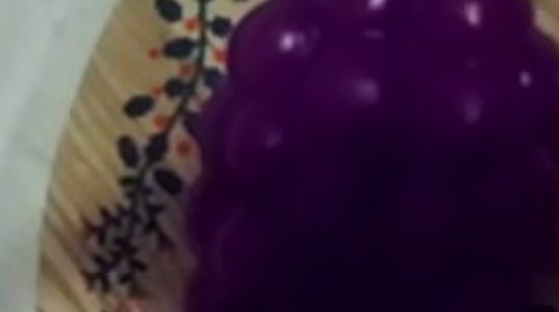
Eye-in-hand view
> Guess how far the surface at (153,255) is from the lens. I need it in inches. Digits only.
7.8
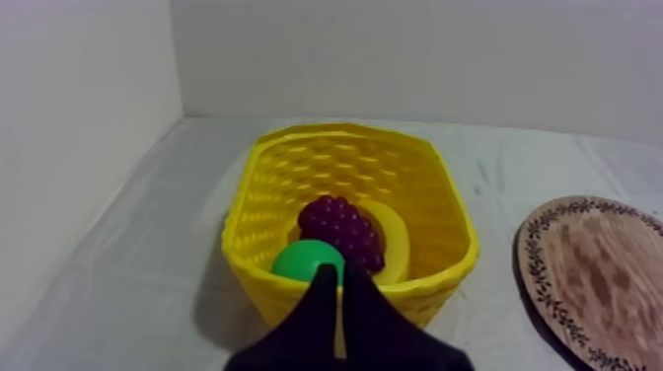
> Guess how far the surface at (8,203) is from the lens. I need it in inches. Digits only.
11.9
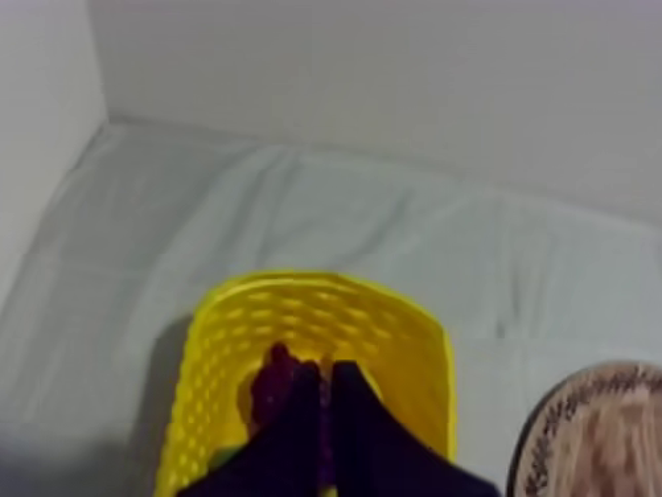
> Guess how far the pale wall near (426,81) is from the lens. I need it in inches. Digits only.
21.9
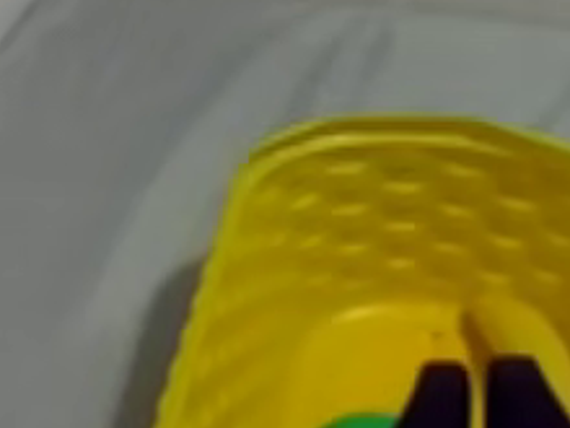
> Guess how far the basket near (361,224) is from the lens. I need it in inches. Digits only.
18.4
